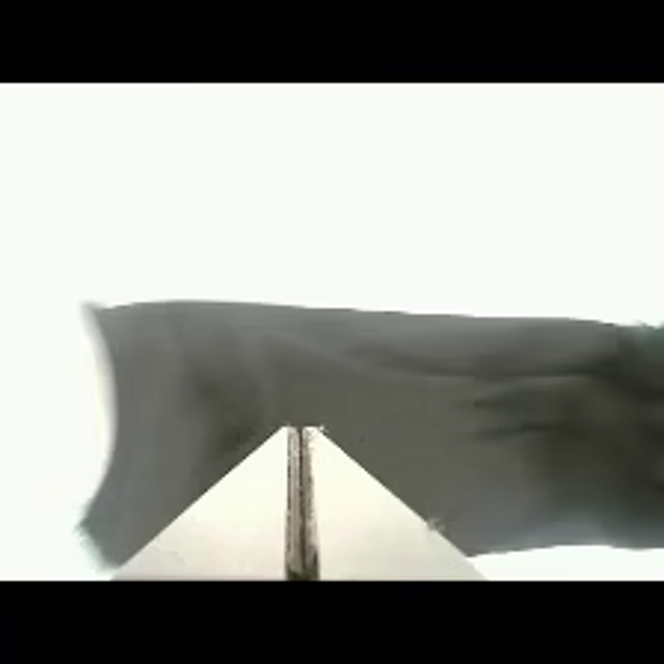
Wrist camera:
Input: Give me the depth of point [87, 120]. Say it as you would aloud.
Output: four hundred two millimetres
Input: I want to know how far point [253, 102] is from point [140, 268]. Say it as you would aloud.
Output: one hundred twenty-four millimetres
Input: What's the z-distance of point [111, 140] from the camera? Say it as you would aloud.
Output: four hundred seven millimetres
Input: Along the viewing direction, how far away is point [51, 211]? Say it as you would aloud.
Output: three hundred ninety-three millimetres
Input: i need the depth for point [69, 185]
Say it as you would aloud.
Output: four hundred millimetres
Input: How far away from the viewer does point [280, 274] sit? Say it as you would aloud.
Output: four hundred thirty-four millimetres
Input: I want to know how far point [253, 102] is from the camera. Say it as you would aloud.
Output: four hundred thirty-four millimetres
